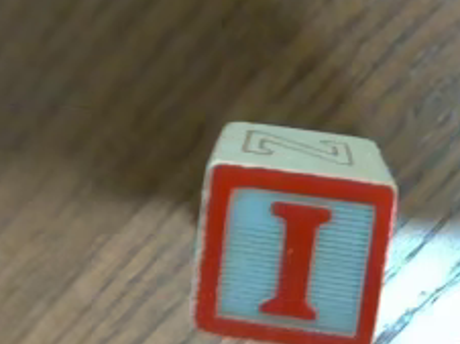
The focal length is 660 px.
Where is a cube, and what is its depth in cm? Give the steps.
Position in the image: (300, 192)
Edges: (200, 224), (386, 250)
Size in the image = √((386 − 200)² + (250 − 224)²) = 188 px
True size ≈ 2.9 cm
Distance = focal length × true size ÷ size in the image = 660 × 2.9 ÷ 188 = 10.2 cm
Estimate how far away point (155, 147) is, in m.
0.136
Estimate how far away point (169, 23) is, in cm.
13.2
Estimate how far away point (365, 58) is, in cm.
12.9
